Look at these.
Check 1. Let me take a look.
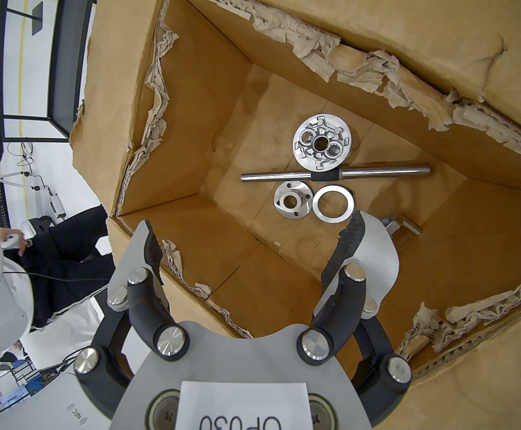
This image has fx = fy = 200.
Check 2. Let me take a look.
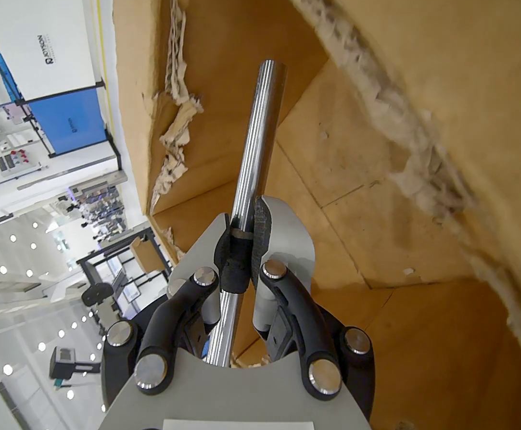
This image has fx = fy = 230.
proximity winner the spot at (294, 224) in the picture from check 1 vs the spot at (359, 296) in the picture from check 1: The spot at (359, 296) in the picture from check 1.
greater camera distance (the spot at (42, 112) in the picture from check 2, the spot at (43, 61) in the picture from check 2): The spot at (42, 112) in the picture from check 2.
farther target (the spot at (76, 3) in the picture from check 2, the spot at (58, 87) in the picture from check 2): The spot at (58, 87) in the picture from check 2.
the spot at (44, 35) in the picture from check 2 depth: 2051 millimetres.
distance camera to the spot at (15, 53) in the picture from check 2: 2010 millimetres.
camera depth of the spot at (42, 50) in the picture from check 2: 2169 millimetres.
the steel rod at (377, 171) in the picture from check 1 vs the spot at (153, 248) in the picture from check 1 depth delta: 115 millimetres.
